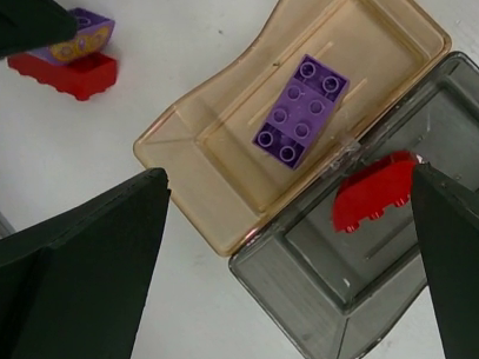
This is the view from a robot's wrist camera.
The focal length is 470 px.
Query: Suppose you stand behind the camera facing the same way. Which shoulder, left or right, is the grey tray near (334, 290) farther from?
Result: left
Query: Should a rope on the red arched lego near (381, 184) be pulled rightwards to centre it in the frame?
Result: no
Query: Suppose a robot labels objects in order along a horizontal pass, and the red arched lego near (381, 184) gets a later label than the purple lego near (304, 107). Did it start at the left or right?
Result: left
